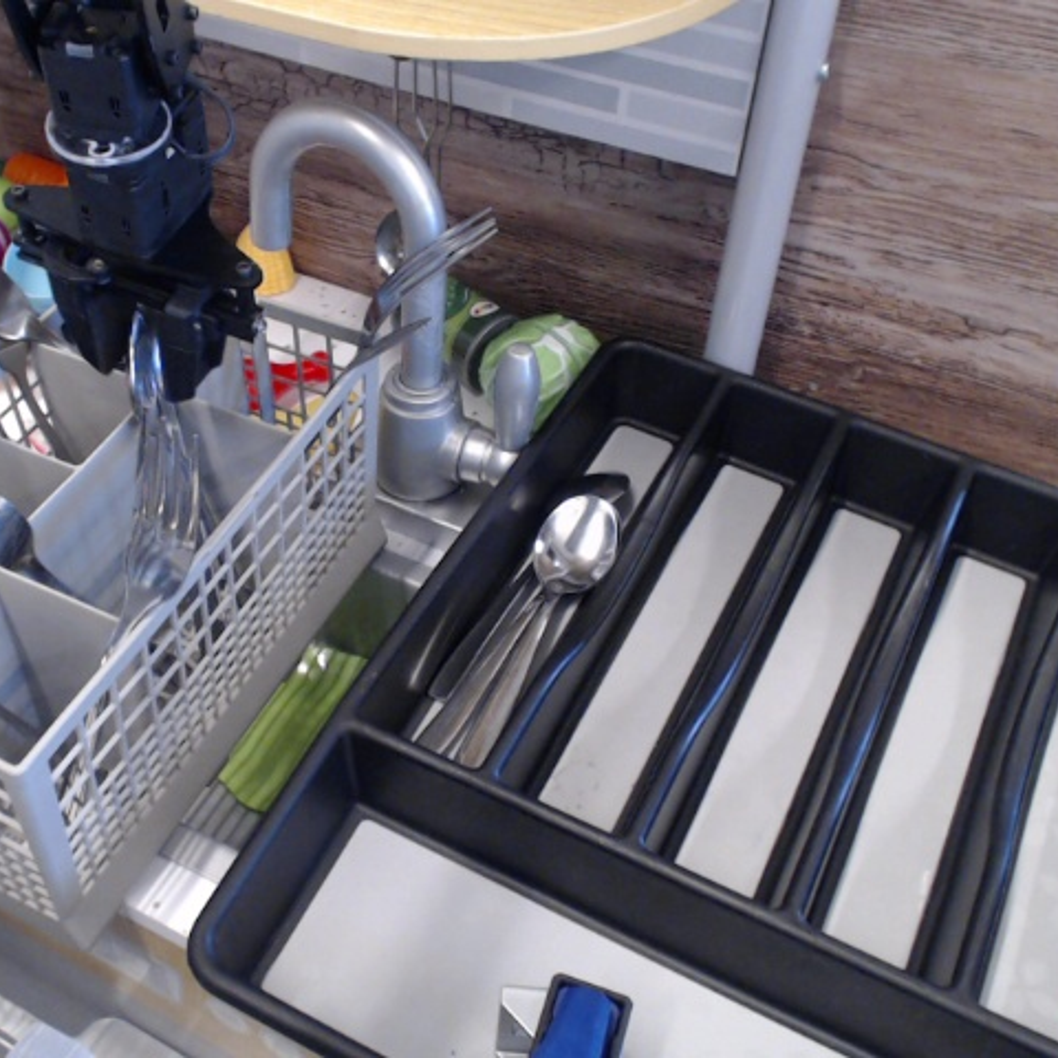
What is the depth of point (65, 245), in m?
0.478
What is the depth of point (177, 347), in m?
0.477
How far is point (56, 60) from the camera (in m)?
0.404
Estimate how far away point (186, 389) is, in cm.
49.5
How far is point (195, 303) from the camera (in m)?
0.464
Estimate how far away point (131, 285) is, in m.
0.479
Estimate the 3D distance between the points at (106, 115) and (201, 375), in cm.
11.7
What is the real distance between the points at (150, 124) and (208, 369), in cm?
10.7
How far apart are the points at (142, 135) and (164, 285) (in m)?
0.064
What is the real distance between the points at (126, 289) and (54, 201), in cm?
3.9
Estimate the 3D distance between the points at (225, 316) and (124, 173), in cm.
6.2
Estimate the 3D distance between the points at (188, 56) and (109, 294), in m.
0.105
